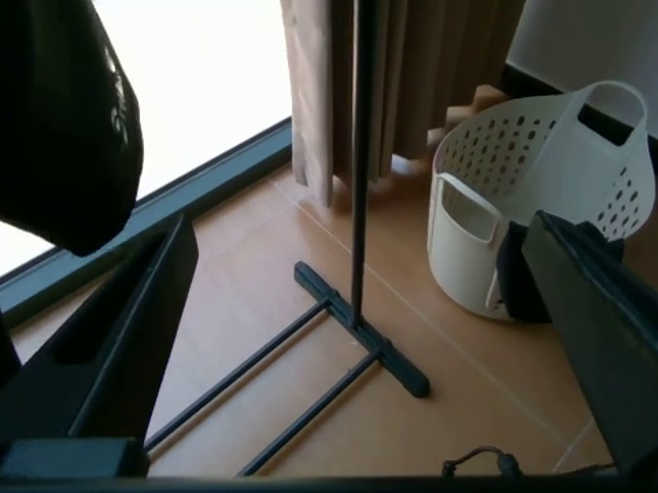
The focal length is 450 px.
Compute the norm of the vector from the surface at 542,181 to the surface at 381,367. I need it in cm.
56.1cm.
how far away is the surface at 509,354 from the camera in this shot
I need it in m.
0.948m.
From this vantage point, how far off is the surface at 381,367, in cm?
94.1cm.
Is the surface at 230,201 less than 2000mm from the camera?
Yes.
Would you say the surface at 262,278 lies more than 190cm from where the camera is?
No.
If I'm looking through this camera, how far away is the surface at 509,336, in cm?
97.2cm.
